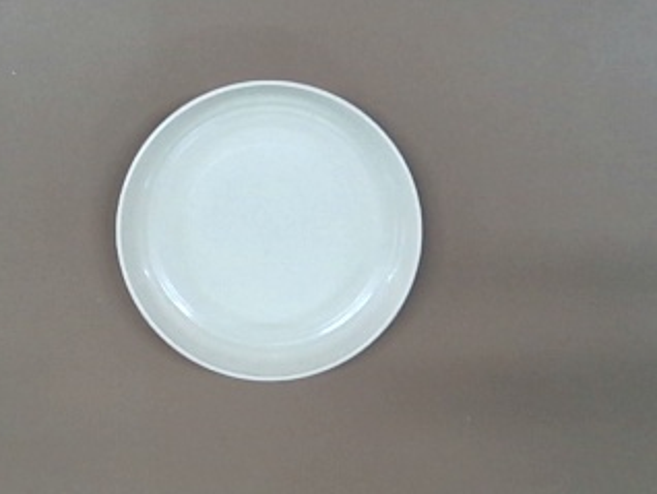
what is distance of the surface at (38, 222) to the camera

53.0 centimeters

Is the surface at (308, 189) less than 79 centimeters away from where the picture was taken? True or false?

True

Depth of the surface at (38, 71) from the viewer?

51.1 centimeters

Depth estimate for the surface at (205, 459), please.

57.2 centimeters

